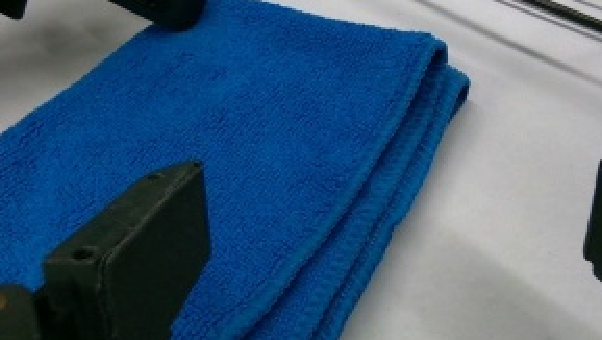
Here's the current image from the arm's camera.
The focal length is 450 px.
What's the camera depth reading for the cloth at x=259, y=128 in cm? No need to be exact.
approximately 17 cm
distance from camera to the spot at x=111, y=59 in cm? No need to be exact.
approximately 21 cm
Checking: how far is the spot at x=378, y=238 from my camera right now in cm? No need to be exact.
approximately 14 cm
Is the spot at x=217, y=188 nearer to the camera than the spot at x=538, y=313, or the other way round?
the spot at x=538, y=313
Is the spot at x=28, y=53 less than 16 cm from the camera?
no
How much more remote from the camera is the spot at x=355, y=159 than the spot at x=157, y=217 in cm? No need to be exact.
approximately 7 cm
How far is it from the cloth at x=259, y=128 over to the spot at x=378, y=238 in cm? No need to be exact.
approximately 6 cm
